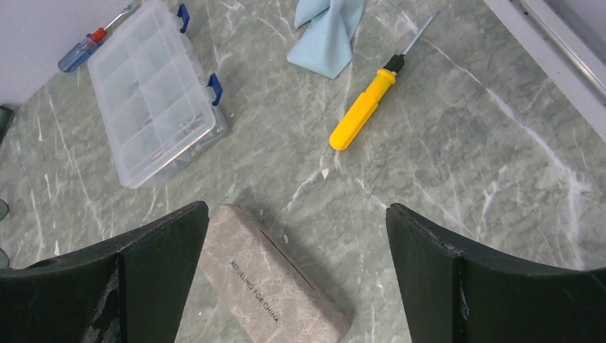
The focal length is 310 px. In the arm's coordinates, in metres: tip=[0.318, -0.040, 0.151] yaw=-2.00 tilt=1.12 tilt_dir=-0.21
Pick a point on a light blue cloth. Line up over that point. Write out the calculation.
Light blue cloth: pixel (321, 53)
Going straight down, the gripper lands at: (368, 220)
Offset right in the image ≈ -0.033 m
Offset up in the image ≈ 0.160 m
Image right, in the arm's axes = (cos(yaw), sin(yaw)) = (cos(-2.00), sin(-2.00)) = (-0.416, -0.909)
Image up, in the arm's axes = (-sin(yaw), cos(yaw)) = (0.909, -0.416)
Move = offset right * image right + offset up * image up = -0.033 * (-0.416, -0.909) + 0.160 * (0.909, -0.416) = (0.159, -0.037) m
New position = tip + move = (0.318, -0.040) + (0.159, -0.037) = (0.477, -0.077) m
Length of the move = sqrt(0.159^2 + (-0.037)^2) = 0.163 m
Lined up before the move (within 0.02 m)? 0.163 >= 0.02, so no
